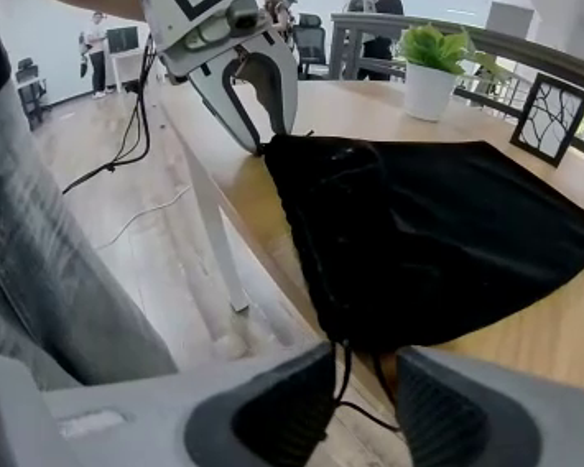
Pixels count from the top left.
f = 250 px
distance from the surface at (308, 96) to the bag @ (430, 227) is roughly 17 in
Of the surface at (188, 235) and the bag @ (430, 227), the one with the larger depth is the surface at (188, 235).
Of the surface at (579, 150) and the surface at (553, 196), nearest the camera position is the surface at (553, 196).
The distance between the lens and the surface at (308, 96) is 19 in.
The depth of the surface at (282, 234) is 7 in.
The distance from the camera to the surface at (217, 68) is 8 in.
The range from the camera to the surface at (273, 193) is 8 in.
